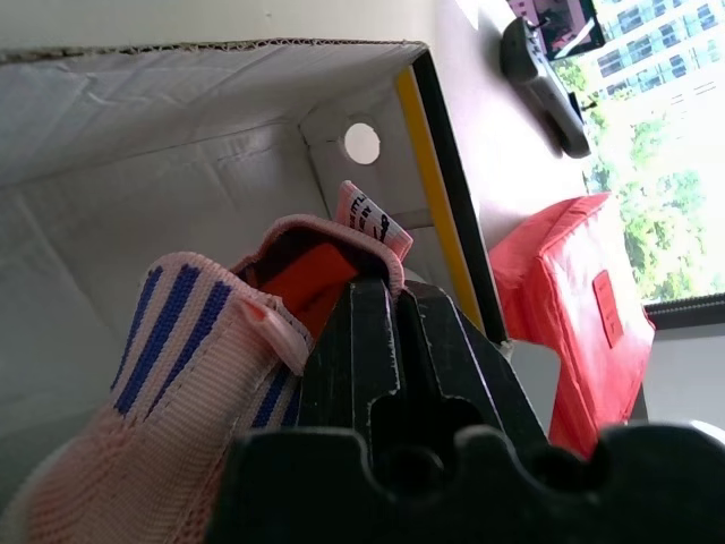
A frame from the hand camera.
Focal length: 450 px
depth of the surface at (504, 93)
[inches] Roughly is fine. Digits only.
19
What is the direct line distance between the surface at (374, 248) and the surface at (465, 239)? [inches] Roughly is fine. Digits only.
3
Find the distance between the surface at (194, 396) and the camera. [inches] Roughly is fine. Digits only.
3
How far into the scene is the surface at (674, 449), counting from the camera? [inches] Roughly is fine. Digits only.
2
